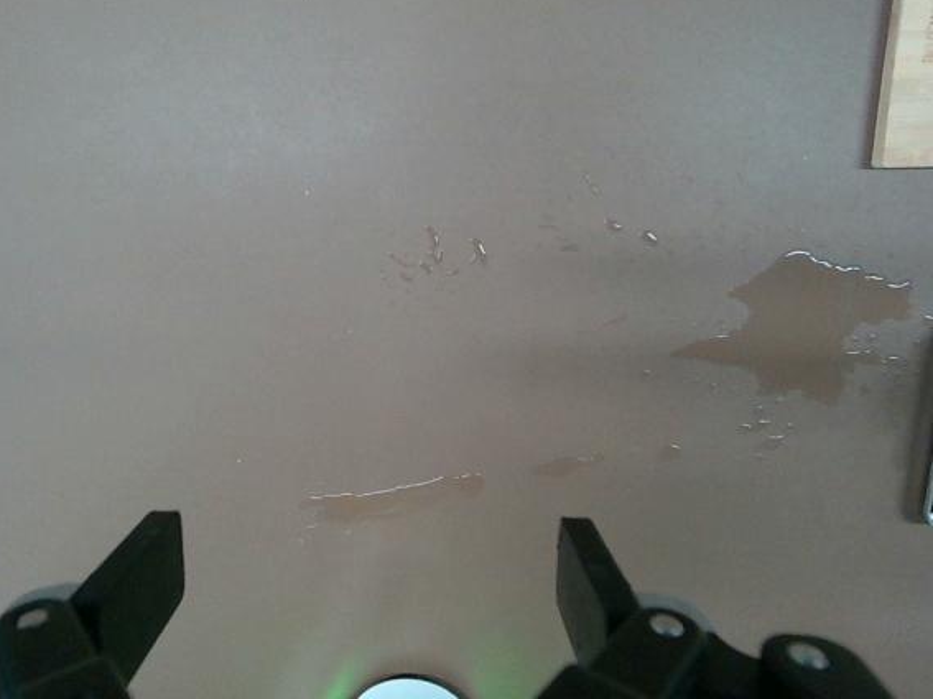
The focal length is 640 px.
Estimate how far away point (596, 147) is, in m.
0.571
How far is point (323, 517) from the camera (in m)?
0.667
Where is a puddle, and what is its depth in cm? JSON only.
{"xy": [807, 303], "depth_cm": 58.7}
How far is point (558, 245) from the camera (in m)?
0.592
